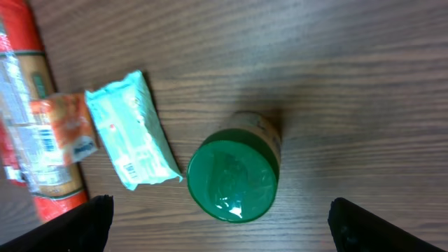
Which of the teal plastic tissue pack at (120,106) or the green-lidded jar at (234,166) would a right-to-left scan of the image pass over second?
the teal plastic tissue pack
Quick one, camera's view: which side of the teal plastic tissue pack at (120,106) is closer to the gripper, left or right?
right
With two side-by-side cameras at this spot, which would have the bigger pixel offset between views: the green-lidded jar at (234,166) or the teal plastic tissue pack at (120,106)?
the green-lidded jar
